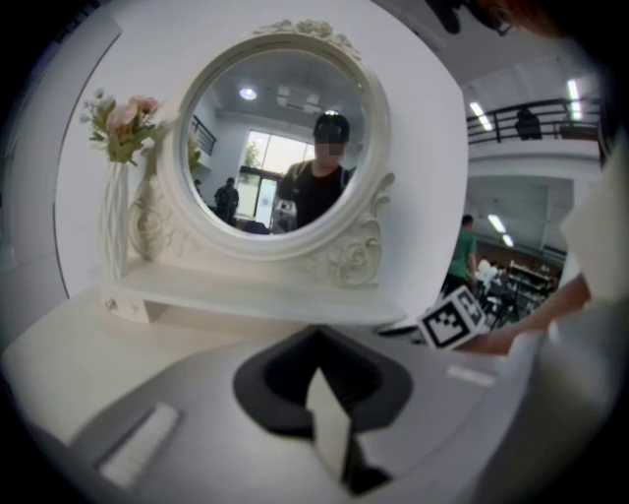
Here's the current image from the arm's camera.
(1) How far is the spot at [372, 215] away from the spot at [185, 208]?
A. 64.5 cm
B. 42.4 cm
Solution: B.
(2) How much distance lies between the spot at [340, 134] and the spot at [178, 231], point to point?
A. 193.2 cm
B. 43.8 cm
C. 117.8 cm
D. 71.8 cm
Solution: B.
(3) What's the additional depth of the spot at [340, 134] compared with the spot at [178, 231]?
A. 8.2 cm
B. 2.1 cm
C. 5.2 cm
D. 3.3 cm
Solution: C.
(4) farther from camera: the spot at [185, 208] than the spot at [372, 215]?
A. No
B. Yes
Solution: A.
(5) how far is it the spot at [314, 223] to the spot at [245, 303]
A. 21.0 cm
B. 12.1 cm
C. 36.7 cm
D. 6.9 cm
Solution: A.
